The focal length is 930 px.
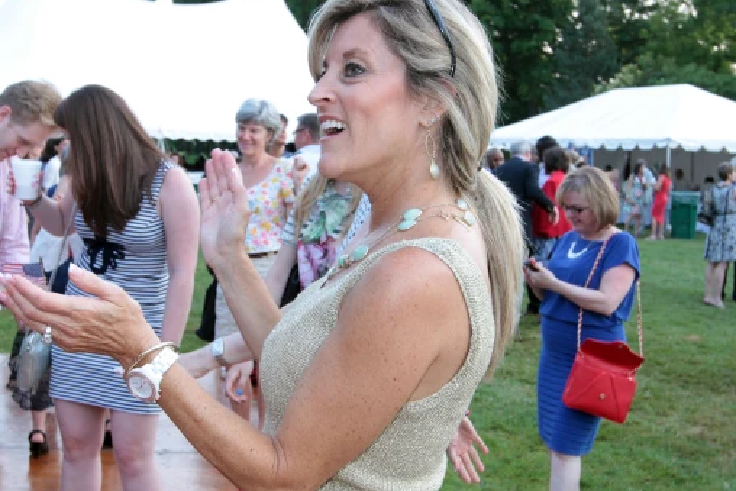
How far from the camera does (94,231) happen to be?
3638 mm

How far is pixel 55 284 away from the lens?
4.75 meters

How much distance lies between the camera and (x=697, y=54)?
4622 centimetres

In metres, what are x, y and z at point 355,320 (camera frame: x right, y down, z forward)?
(-0.02, 0.12, 1.49)

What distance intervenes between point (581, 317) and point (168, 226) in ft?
6.79

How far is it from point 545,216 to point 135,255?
7566 millimetres

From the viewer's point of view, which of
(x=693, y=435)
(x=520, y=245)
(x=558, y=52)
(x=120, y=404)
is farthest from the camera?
(x=558, y=52)

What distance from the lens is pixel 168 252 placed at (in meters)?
3.65

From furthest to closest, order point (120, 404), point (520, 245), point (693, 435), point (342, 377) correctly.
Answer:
point (693, 435) > point (120, 404) > point (520, 245) > point (342, 377)

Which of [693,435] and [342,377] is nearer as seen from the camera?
[342,377]

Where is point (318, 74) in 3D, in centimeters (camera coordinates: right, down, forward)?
(-11, -37, 200)

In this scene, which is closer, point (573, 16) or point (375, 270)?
point (375, 270)

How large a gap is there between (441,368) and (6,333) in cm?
855

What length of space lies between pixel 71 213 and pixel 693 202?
23325 millimetres

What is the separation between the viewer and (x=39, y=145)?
12.7ft

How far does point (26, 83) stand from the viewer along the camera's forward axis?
3.73 m

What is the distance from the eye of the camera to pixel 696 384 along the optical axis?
335 inches

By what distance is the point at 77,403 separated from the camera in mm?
3558

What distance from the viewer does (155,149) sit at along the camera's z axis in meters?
3.73

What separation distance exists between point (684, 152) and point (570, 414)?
31786mm

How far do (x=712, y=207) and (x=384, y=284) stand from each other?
12.3 metres

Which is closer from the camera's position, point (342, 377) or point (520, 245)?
point (342, 377)

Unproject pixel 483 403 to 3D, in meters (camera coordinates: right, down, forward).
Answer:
(0.92, 1.26, 7.43)
